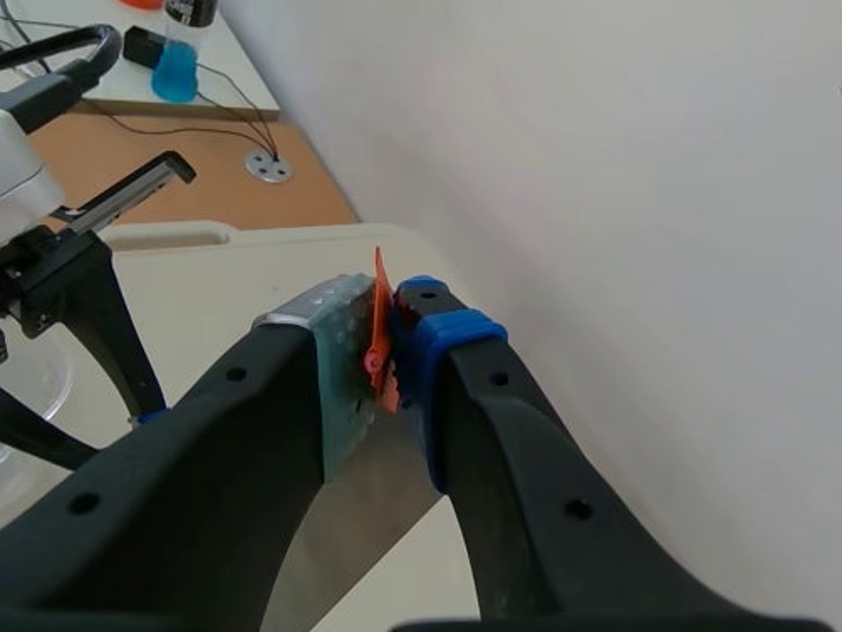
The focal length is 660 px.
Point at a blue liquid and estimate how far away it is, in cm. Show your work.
Location: (175, 81)
Endpoints: (174, 41), (174, 101)
Size in the image = 101 - 41 = 60 px
Physical size ≈ 9.0 cm
Distance from the camera = focal length × physical size / size in the image = 660 × 9.0 / 60 = 99.0 cm
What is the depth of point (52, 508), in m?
0.062
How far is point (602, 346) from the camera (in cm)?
72.6
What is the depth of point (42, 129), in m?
0.867
